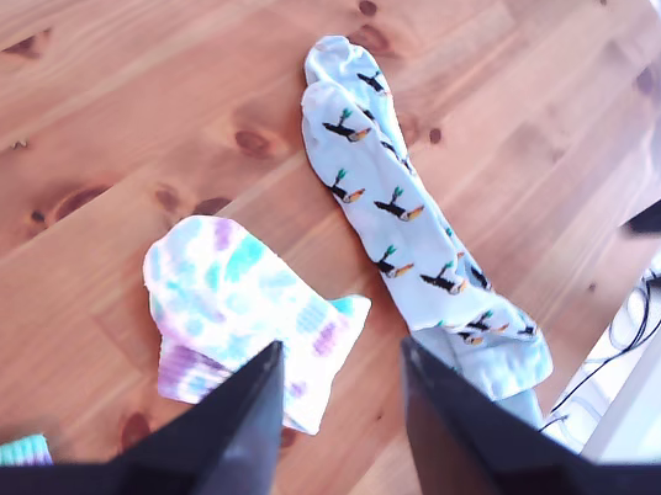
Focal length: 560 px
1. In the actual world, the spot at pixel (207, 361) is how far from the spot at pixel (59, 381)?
7.5 centimetres.
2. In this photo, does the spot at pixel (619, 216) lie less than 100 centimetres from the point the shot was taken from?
Yes.
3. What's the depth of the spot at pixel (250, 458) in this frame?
10.0 centimetres.
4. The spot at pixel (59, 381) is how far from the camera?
28.8 centimetres.
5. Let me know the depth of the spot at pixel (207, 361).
29.7 centimetres.
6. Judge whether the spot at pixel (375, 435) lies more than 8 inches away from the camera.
Yes.
